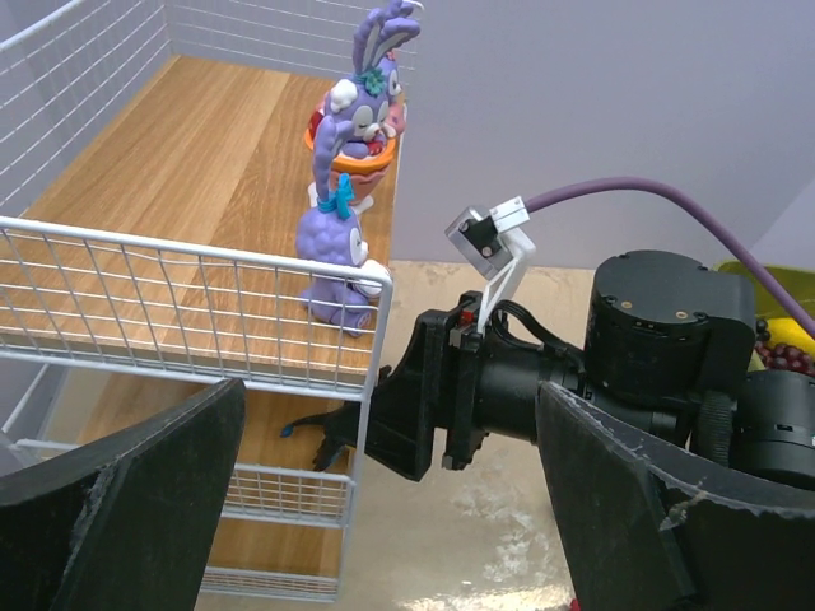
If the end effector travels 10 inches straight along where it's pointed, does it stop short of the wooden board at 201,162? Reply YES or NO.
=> NO
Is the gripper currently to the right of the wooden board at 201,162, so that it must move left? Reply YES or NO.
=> YES
